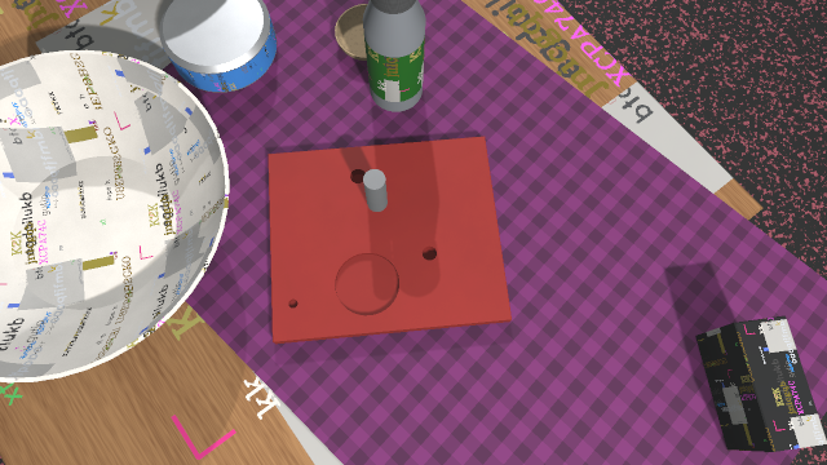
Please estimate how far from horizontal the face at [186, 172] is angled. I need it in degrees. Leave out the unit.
44

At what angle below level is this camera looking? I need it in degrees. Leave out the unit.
72

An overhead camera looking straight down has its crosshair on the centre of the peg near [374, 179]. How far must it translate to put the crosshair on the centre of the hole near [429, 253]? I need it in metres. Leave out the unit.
0.054

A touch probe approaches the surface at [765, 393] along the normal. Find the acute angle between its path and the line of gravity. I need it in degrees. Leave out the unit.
1

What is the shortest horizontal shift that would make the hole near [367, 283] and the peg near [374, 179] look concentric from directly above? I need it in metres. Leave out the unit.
0.062

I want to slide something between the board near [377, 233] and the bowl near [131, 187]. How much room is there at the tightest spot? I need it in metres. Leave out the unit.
0.042

